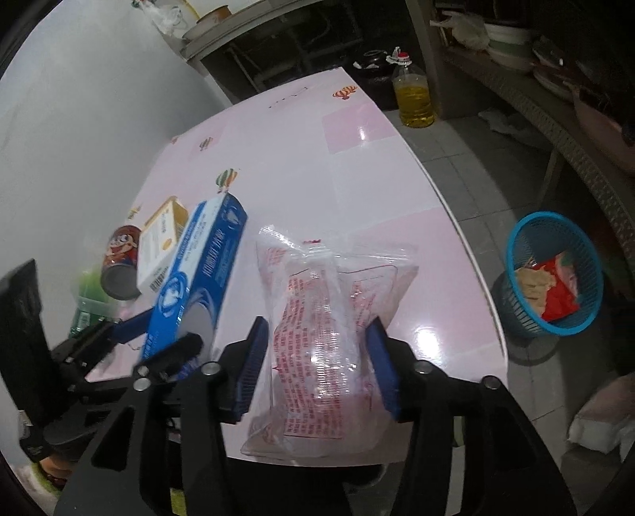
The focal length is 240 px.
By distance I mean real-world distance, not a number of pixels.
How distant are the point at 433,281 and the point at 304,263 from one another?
0.260 feet

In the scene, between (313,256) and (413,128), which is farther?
(413,128)

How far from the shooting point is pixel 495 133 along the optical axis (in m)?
0.706

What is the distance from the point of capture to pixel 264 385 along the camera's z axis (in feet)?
0.447

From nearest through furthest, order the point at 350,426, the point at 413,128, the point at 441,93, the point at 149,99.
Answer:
the point at 350,426 < the point at 149,99 < the point at 441,93 < the point at 413,128

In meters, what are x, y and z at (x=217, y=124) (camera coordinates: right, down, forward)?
(-0.225, -0.322, 0.468)

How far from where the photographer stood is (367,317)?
12.5cm

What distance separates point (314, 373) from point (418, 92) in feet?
3.599

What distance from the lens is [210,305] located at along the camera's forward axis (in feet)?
0.576

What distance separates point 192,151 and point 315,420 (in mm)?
529

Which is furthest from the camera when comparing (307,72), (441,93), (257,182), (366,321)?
(307,72)

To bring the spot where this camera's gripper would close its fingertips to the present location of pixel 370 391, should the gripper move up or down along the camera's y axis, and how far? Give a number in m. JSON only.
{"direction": "down", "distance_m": 0.025}

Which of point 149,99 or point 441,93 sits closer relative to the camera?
point 149,99

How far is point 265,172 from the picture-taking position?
0.847 feet

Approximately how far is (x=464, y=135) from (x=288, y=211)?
98.1 cm

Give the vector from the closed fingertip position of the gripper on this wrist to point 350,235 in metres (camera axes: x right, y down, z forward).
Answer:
(0.023, -0.056, 0.040)

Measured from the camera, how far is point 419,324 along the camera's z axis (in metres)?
0.122

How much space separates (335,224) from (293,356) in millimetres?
103

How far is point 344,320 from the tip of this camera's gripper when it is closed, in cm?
1.9

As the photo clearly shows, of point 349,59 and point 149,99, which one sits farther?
point 349,59

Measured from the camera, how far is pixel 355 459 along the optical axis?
98 mm

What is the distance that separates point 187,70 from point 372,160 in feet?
3.849

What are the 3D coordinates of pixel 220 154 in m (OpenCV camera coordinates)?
(-0.155, -0.178, 0.352)

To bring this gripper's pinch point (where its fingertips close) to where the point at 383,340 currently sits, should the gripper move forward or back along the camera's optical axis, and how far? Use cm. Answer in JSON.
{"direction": "back", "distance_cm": 3.6}

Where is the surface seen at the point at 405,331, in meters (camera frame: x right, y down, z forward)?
(0.049, 0.037, 0.124)

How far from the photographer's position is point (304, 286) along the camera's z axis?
0.138 m

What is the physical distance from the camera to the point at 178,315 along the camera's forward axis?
0.489ft
